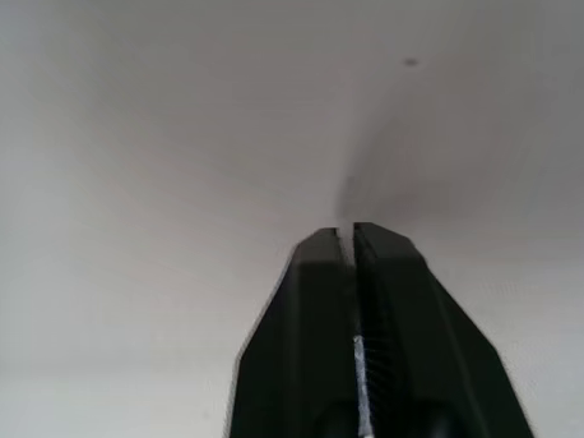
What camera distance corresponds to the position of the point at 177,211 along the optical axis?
0.400ft

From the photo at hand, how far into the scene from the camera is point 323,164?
0.116 metres

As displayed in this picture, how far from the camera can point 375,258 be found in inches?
3.03

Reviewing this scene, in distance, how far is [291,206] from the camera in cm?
11.9

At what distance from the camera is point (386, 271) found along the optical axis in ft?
0.242

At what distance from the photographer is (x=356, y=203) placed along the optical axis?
11.8cm

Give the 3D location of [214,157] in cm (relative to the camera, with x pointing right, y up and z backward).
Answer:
(-1.8, 1.4, -11.8)

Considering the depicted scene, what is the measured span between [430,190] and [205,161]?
0.052 metres

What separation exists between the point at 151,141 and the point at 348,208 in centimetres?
4.9

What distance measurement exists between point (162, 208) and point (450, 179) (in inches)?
2.68

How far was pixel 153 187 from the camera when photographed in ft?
0.397

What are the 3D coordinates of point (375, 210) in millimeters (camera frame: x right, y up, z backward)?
(20, 2, -118)

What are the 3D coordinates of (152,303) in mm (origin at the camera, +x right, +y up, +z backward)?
(-35, -21, -128)

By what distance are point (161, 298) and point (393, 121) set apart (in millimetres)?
71

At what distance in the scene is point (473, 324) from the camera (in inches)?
2.70

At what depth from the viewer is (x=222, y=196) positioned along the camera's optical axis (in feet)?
0.393
